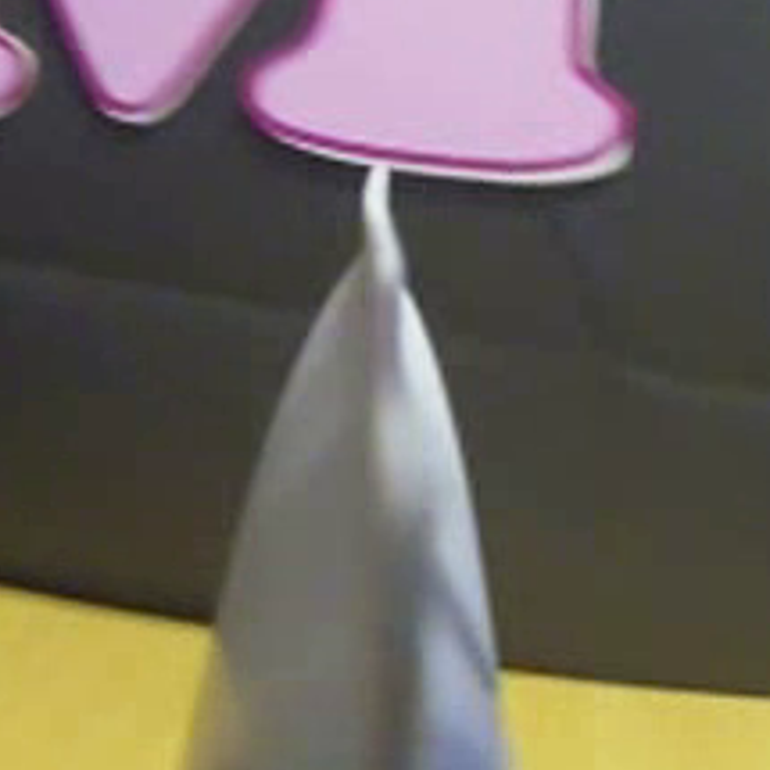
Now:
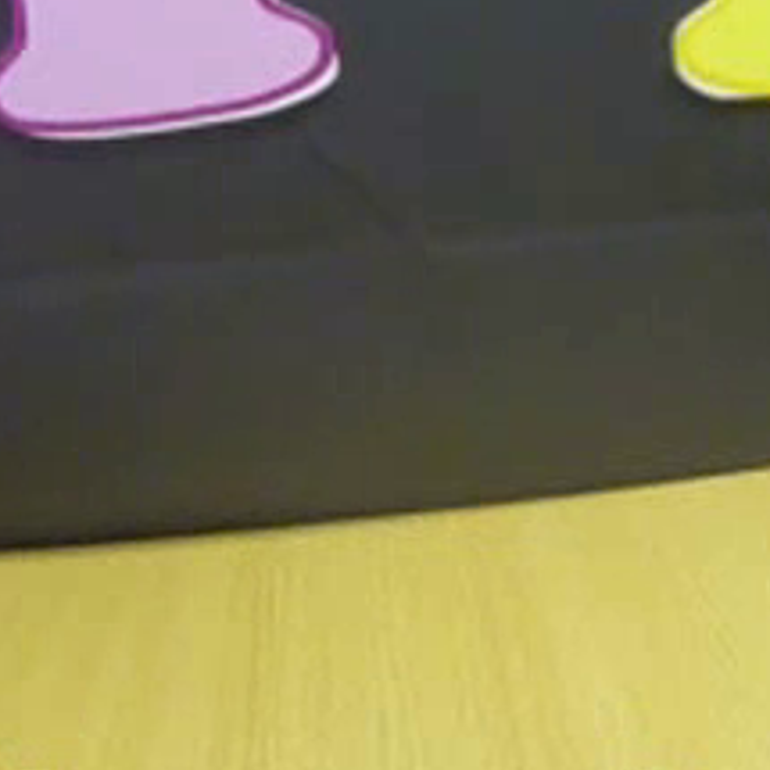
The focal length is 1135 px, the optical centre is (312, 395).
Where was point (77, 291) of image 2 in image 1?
[262, 319]
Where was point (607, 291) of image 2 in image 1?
out of view
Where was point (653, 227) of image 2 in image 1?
out of view
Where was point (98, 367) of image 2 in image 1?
[251, 409]
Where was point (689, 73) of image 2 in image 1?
out of view
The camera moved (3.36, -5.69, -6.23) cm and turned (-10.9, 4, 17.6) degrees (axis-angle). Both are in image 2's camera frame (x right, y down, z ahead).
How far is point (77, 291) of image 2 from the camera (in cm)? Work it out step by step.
Match in image 1: (262, 319)
Lens distortion: too large to triangulate
Depth by eye: about 52.8 cm
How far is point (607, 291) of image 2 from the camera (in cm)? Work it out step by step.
Match in image 1: out of view, so can't triangulate
Depth by eye: about 54.6 cm
